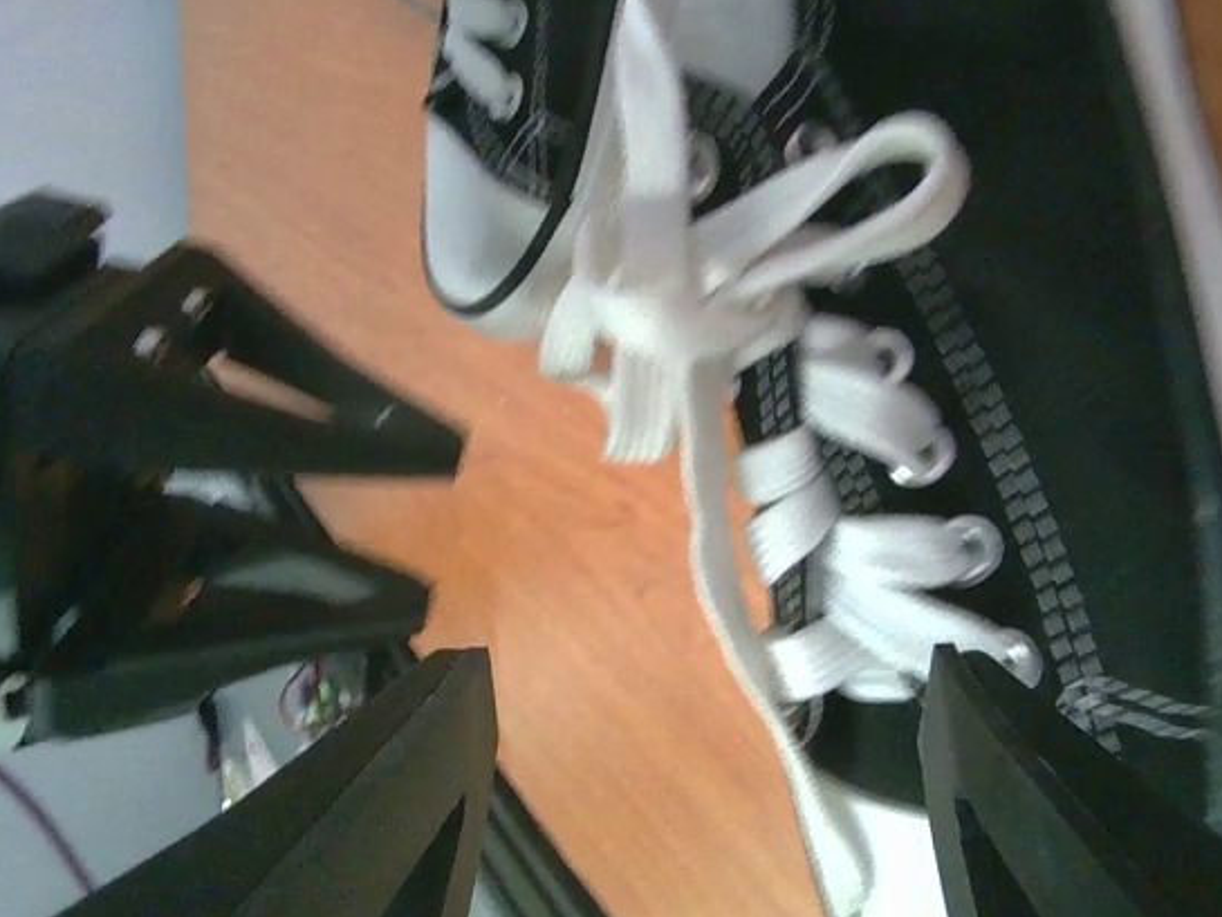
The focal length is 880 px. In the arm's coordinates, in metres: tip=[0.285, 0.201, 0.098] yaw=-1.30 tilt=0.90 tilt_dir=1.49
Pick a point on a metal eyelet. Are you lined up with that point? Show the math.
Metal eyelet: pixel (938, 451)
Where the gripper would land if lowered vertically: (985, 574)
Offset right in the image ≈ -0.011 m
Offset up in the image ≈ 0.016 m
Image right, in the arm's axes = (cos(yaw), sin(yaw)) = (cos(-1.30), sin(-1.30)) = (0.267, -0.964)
Image up, in the arm's axes = (-sin(yaw), cos(yaw)) = (0.964, 0.267)
Move = offset right × image right + offset up × image up = -0.011 × (0.267, -0.964) + 0.016 × (0.964, 0.267) = (0.012, 0.015) m
New position = tip + move = (0.285, 0.201) + (0.012, 0.015) = (0.297, 0.216) m
Distance to move = √(0.012² + 0.015²) = 0.019 m
Lined up (within 0.02 m)? 0.019 < 0.02, so yes
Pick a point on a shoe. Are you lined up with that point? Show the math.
Shoe: pixel (754, 23)
Where the gripper would land if lowered vertically: (985, 574)
Offset right in the image ≈ -0.047 m
Offset up in the image ≈ 0.084 m
Image right, in the arm's axes = (cos(yaw), sin(yaw)) = (cos(-1.30), sin(-1.30)) = (0.267, -0.964)
Image up, in the arm's axes = (-sin(yaw), cos(yaw)) = (0.964, 0.267)
Move = offset right × image right + offset up × image up = -0.047 × (0.267, -0.964) + 0.084 × (0.964, 0.267) = (0.068, 0.068) m
New position = tip + move = (0.285, 0.201) + (0.068, 0.068) = (0.353, 0.269) m
Distance to move = √(0.068² + 0.068²) = 0.096 m
Lined up (within 0.02 m)? 0.096 ≥ 0.02, so no
